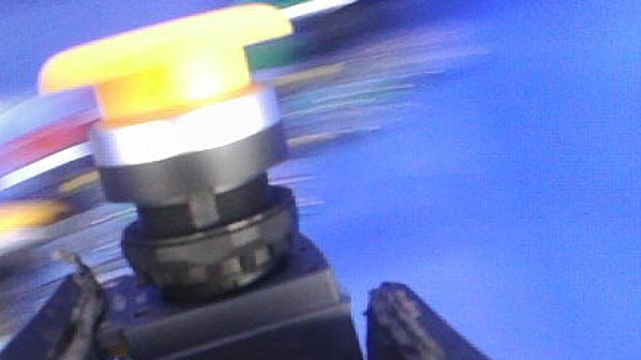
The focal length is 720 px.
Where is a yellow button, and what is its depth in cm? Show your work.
Pixel: (160, 70)
Edge pixels: (157, 26), (179, 110)
Span in the image = √((179 - 157)² + (110 - 26)²) = 87 px
True span ≈ 1.2 cm
Distance from the camera = focal length · true span / span in the image = 720 · 1.2 / 87 = 9.9 cm
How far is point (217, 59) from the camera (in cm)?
10.0
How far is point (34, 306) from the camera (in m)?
0.28
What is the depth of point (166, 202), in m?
0.10
